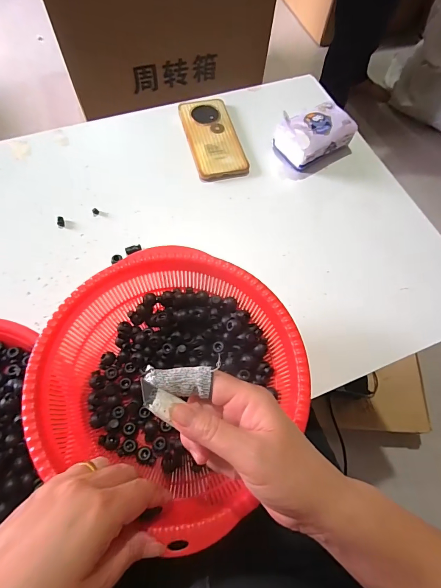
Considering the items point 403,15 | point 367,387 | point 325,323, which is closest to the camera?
point 325,323

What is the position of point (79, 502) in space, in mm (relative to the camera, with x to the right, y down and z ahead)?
(-81, 120, 191)

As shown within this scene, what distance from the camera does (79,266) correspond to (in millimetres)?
421

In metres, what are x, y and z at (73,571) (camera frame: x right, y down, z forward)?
(-0.077, 0.145, 0.174)

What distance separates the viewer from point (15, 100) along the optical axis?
1.242m

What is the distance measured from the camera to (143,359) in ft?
1.138

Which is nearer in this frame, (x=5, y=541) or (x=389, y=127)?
(x=5, y=541)

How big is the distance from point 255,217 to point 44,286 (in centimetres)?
29.3

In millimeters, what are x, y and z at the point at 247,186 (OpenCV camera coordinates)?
(40, -159, 491)

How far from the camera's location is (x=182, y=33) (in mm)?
905

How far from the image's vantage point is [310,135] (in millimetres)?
482

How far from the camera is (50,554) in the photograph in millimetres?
170

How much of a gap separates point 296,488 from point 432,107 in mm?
1459

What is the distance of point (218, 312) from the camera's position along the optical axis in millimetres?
348

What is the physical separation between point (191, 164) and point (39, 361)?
347 millimetres

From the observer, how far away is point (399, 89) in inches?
50.04

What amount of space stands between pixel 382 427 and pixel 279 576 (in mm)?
541

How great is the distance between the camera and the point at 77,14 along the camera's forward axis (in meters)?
0.788

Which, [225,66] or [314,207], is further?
[225,66]

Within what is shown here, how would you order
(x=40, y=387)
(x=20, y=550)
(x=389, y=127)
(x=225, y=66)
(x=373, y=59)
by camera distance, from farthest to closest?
(x=373, y=59)
(x=389, y=127)
(x=225, y=66)
(x=40, y=387)
(x=20, y=550)

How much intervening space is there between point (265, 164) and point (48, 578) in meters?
0.504

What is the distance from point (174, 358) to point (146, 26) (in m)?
0.934

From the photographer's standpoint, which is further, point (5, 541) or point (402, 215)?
point (402, 215)
